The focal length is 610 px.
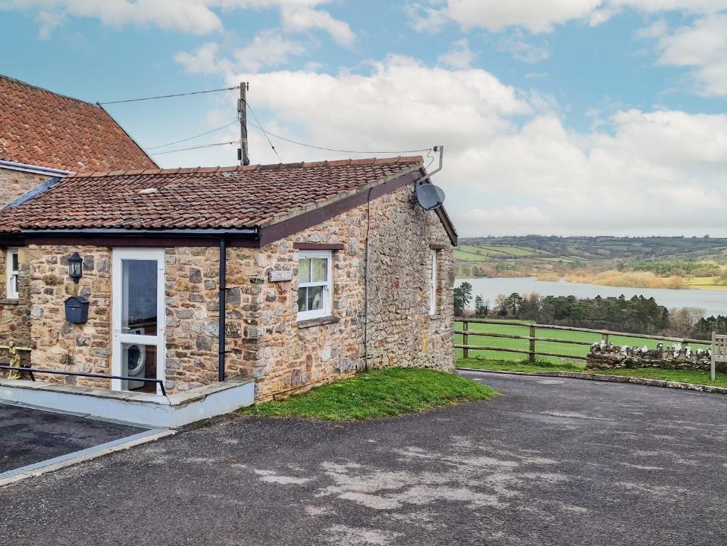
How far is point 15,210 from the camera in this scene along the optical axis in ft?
36.3

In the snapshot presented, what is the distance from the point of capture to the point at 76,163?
15312 mm

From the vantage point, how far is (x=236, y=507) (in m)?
4.81

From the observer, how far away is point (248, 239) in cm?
789

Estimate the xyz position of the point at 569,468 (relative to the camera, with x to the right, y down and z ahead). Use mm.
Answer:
(2099, 1997, 6199)

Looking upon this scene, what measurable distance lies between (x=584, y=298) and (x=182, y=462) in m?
27.3

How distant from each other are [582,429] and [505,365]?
1173 centimetres

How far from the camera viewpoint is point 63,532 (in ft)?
14.2

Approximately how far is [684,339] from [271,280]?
13996 millimetres

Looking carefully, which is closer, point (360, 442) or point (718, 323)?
point (360, 442)

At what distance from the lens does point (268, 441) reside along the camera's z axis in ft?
21.8

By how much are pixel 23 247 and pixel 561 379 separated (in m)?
13.5

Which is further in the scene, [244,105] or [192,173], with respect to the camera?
[244,105]

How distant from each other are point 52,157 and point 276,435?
1127 cm

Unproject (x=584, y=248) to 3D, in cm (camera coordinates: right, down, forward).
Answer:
(1902, -211, 5222)

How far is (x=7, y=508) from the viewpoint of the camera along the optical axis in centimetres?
471

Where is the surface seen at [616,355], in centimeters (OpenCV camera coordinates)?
(762, 247, 1828)

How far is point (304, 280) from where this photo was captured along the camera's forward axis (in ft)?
30.3

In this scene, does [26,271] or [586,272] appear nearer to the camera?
[26,271]

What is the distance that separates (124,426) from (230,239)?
263 cm

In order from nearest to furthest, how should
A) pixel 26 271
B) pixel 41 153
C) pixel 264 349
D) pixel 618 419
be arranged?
pixel 264 349 → pixel 618 419 → pixel 26 271 → pixel 41 153

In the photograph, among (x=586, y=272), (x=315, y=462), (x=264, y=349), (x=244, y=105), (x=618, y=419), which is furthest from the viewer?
(x=586, y=272)

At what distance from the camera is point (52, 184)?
13031 millimetres
